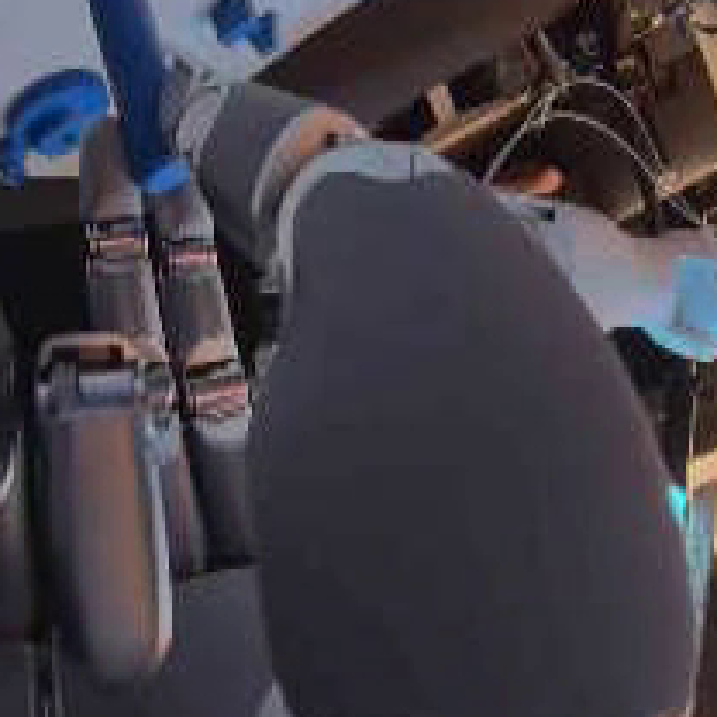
[request] Give me the depth of the surface at column 63, row 98.
[reply] approximately 19.6 centimeters
[request] From the surface at column 63, row 98, how far is the surface at column 677, row 105?
[reply] approximately 160.6 centimeters
[request] In this image, which is closer: the surface at column 694, row 98 or the surface at column 325, row 29?
[reply] the surface at column 325, row 29
